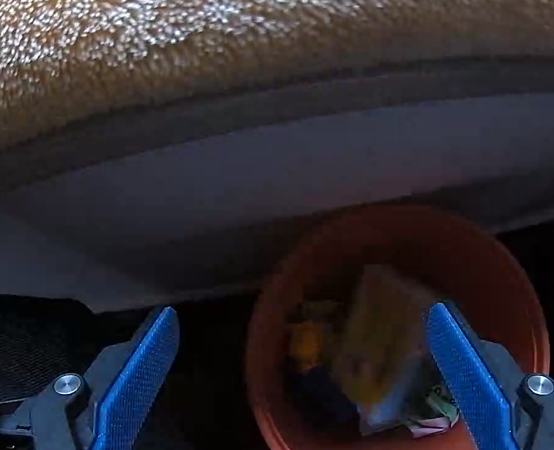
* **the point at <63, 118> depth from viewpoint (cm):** 8.5
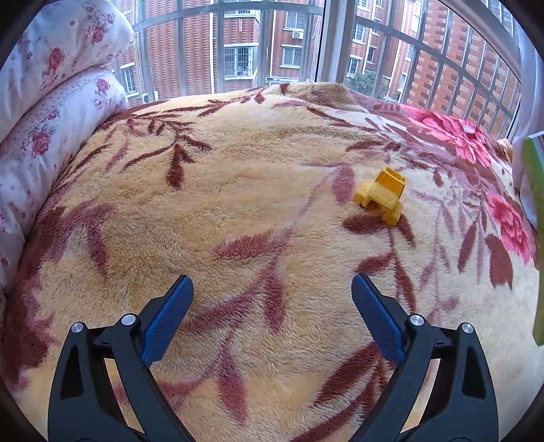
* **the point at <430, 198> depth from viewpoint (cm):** 20.1
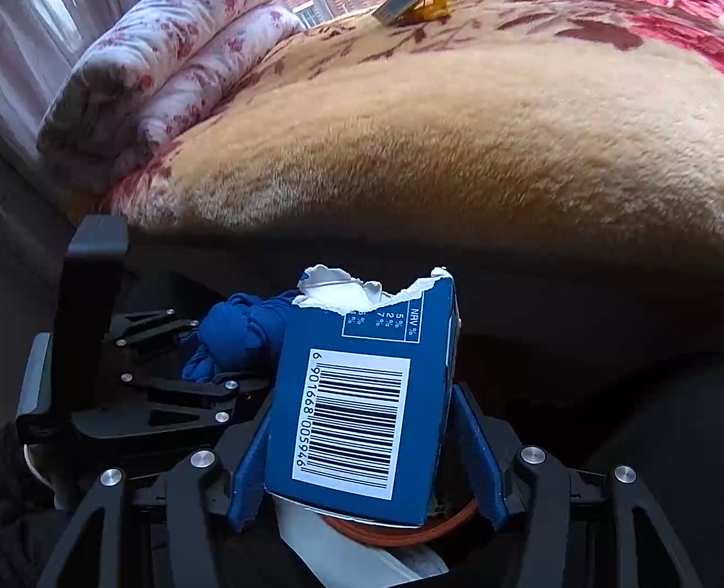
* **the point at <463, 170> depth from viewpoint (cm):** 13.7
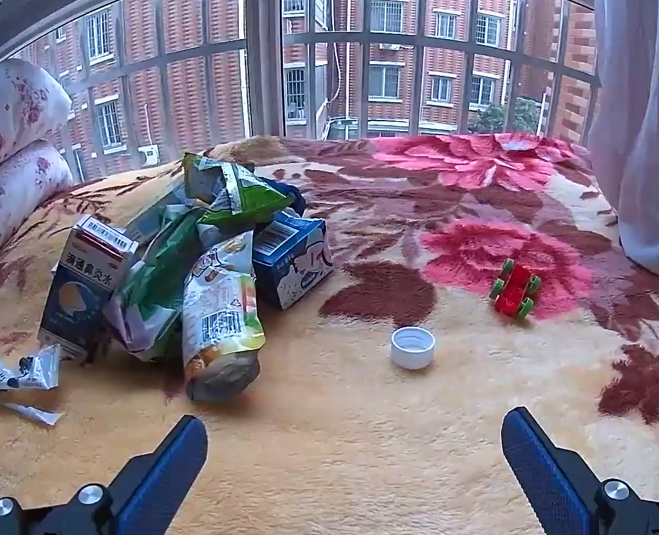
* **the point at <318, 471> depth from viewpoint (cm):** 16.7
